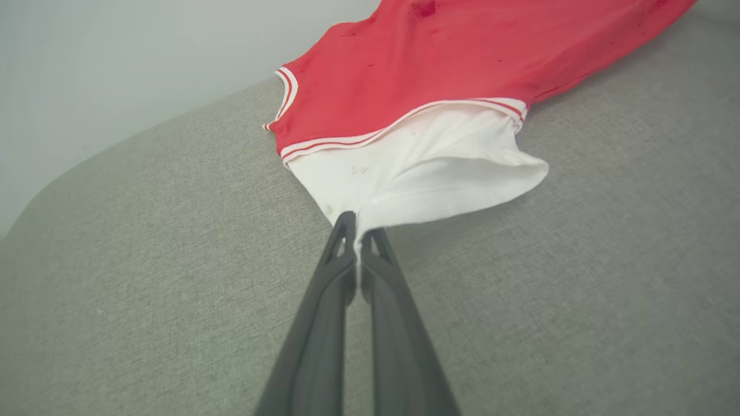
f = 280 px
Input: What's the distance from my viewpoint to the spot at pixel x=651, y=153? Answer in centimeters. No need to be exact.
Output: 17
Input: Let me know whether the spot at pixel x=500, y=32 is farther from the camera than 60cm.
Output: no
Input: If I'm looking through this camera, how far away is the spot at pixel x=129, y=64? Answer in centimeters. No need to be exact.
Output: 45
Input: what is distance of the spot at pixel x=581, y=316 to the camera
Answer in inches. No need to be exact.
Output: 5
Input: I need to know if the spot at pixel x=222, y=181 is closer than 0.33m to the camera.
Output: yes
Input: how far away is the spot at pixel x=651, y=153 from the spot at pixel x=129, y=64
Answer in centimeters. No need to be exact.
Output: 67
